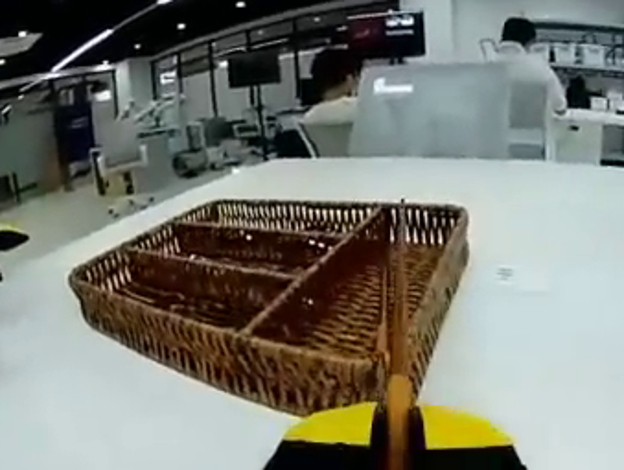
(1) What's the range from the camera to point (144, 321), in centimetres? Leave out the unit.
Solution: 27.5
(2) What's the range from the camera to point (402, 118), in centimetres? Leave out the unit.
Solution: 102.8
(3) What's the range from the camera to point (580, 47), in centimetres? Leave out the unit.
Solution: 364.3
(4) What's the range from the camera to point (455, 229), in centimetres? Leave out the unit.
Solution: 32.2
(5) What's the range from the camera to point (273, 187), in centimetres? Leave out the unit.
Solution: 81.5
(6) What's the range from the camera to point (462, 8), in centimetres? Leave out the unit.
Solution: 451.9
